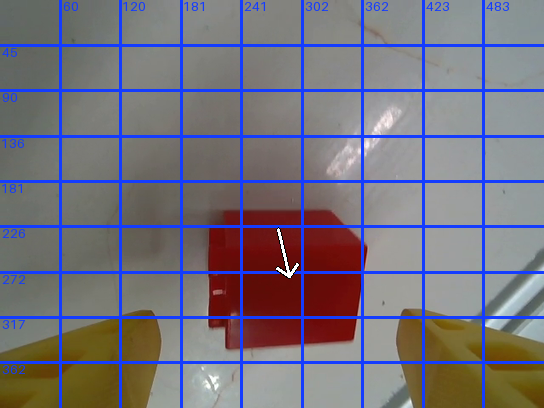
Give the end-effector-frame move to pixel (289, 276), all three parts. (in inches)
right: 0.1 inches, up: 0.6 inches and forward: 0.1 inches
